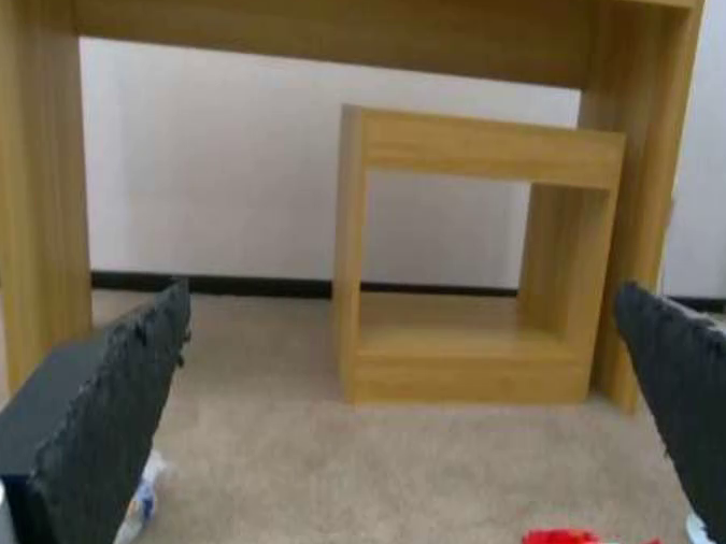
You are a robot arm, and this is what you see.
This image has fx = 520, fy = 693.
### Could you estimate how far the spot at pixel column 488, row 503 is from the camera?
about 88.8 cm

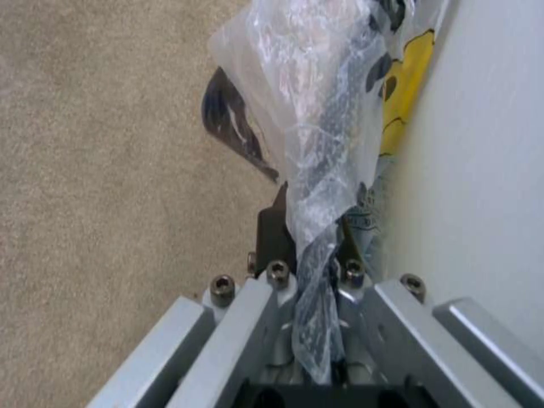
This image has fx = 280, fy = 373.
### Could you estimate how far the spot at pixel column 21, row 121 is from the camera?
about 33.1 cm

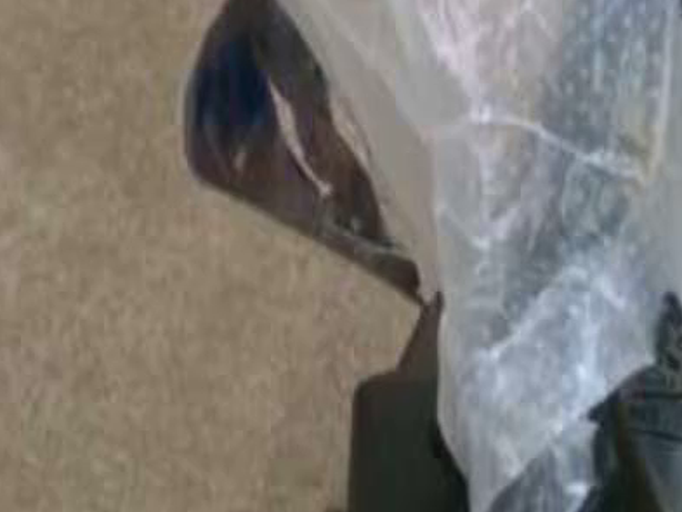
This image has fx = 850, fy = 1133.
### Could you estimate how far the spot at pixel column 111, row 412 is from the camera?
about 34.0 cm

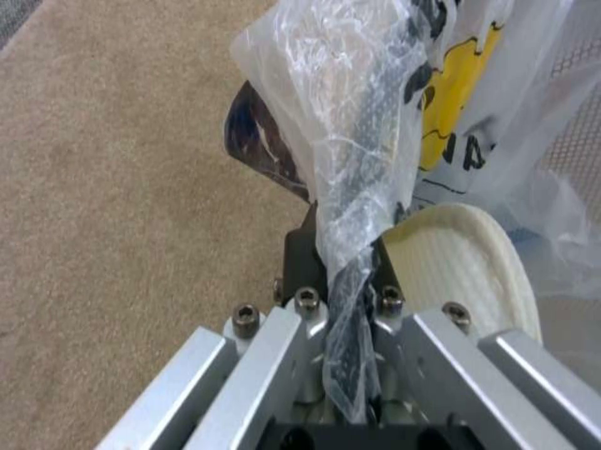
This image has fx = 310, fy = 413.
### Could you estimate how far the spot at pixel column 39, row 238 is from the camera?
about 32.4 cm

